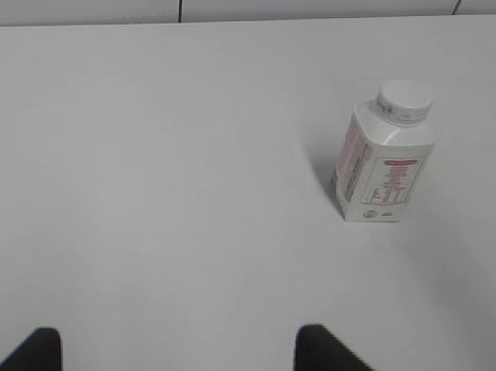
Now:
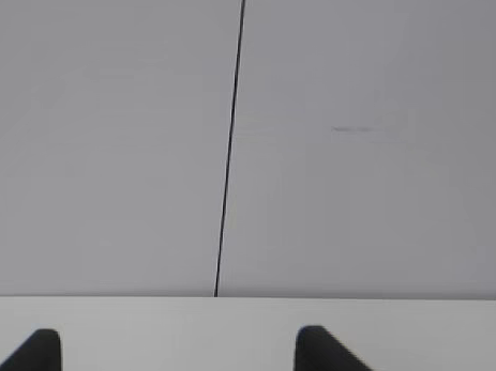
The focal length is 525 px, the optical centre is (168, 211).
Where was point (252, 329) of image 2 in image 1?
[214, 48]
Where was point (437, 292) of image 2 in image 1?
[393, 9]
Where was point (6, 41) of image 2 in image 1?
out of view
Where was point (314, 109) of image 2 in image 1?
out of view
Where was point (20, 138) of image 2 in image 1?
out of view
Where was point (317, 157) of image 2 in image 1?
out of view
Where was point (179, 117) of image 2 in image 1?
out of view
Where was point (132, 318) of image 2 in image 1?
[99, 43]
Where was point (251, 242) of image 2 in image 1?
out of view
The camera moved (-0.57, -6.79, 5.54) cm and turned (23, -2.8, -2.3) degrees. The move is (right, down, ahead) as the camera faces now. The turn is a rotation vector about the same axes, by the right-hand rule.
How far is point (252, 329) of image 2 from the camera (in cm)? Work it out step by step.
In image 1: (214, 48)
Lens distortion: small
With the camera's turn undone = (214, 48) rotated by (-23, 2.8, 2.3) degrees = (240, 266)
Parallax in y = 266 - 329 = -63 px
Pixels from centre = 266 - 211 = 55 px
Depth = (focal length · move down - pixels from centre · move ahead) / parallax = (525 · (-6.79) - 55 · 5.54) / (-63) = (-3564.75 - 304.7) / (-63) = -3869.45 / (-63) = 61.4 cm
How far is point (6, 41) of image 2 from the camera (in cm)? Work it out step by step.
In image 1: out of view, so can't triangulate
Depth ≈ 54.6 cm
